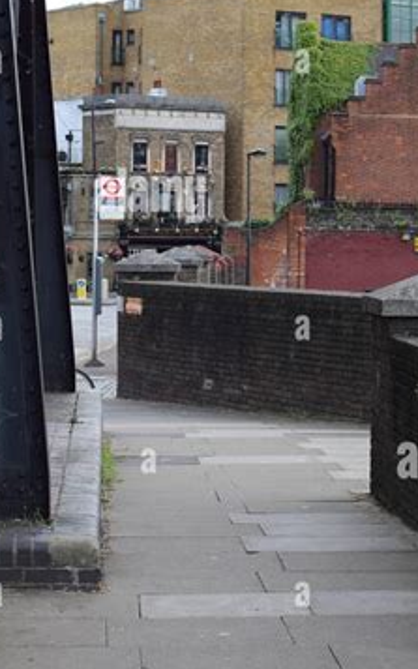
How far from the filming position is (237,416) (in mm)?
21587

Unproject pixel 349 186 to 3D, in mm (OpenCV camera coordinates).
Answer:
(4853, -5113, 53516)

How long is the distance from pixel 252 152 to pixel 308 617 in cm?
6533

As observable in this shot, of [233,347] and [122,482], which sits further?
[233,347]

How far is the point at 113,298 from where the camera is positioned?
241 ft

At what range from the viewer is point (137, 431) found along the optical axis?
1875 centimetres

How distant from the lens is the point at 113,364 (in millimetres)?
35168

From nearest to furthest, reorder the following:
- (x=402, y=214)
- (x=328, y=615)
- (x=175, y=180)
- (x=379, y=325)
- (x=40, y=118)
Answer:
(x=328, y=615)
(x=379, y=325)
(x=40, y=118)
(x=402, y=214)
(x=175, y=180)

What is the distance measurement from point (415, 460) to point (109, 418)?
1146 centimetres

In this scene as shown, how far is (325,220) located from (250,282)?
5242 mm

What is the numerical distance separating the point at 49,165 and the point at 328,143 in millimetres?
39476

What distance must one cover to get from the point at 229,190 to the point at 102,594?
233 feet

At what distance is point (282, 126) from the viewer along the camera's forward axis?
78526mm

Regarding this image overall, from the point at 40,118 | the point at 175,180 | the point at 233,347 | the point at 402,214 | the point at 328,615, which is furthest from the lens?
the point at 175,180

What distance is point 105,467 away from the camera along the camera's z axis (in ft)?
44.7

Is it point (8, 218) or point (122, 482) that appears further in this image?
point (122, 482)

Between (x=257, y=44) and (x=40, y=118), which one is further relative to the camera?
(x=257, y=44)

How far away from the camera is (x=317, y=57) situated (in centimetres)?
5710

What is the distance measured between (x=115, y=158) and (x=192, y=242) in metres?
6.93

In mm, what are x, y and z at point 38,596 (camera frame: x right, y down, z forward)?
(-890, 1364, 8136)

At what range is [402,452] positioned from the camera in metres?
10.9

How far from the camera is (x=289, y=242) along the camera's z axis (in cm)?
5280

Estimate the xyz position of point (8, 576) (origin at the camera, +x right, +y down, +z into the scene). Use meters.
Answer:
(-1.06, 1.28, 8.27)
